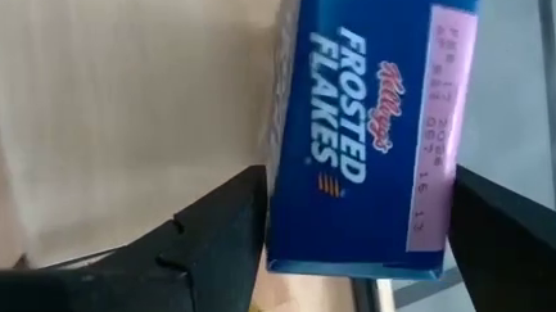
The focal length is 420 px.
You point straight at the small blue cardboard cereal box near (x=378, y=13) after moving 2mm to the right and 44mm up.
